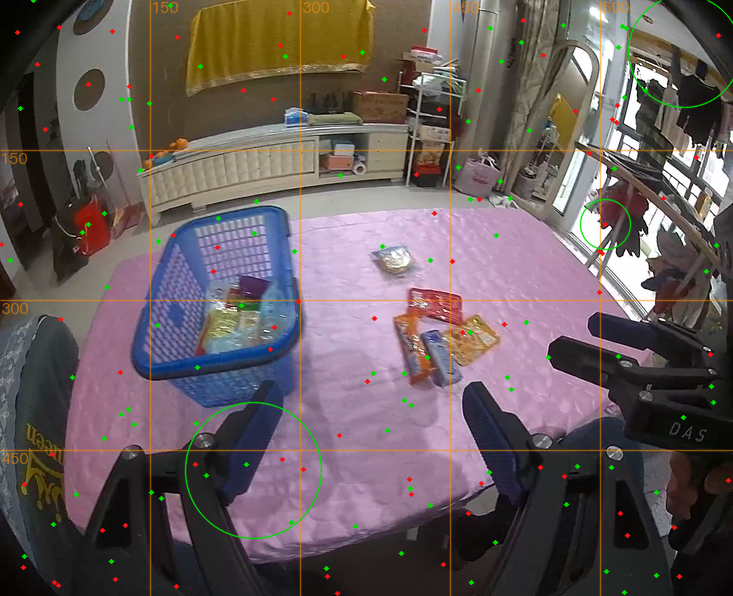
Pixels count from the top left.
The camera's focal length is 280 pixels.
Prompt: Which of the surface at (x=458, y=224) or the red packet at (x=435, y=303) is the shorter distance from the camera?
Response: the red packet at (x=435, y=303)

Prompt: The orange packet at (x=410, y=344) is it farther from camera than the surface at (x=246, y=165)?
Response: no

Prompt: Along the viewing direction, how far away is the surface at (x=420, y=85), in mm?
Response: approximately 1259 millimetres

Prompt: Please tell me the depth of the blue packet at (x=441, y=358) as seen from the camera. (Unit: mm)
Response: approximately 348 millimetres

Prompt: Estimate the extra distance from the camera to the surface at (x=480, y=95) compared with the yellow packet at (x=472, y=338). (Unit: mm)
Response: approximately 957 millimetres

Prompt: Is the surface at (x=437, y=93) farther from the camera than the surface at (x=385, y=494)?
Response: yes

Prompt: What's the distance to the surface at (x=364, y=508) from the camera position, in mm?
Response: approximately 234 millimetres

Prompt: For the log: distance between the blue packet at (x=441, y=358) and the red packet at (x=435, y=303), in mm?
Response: approximately 111 millimetres

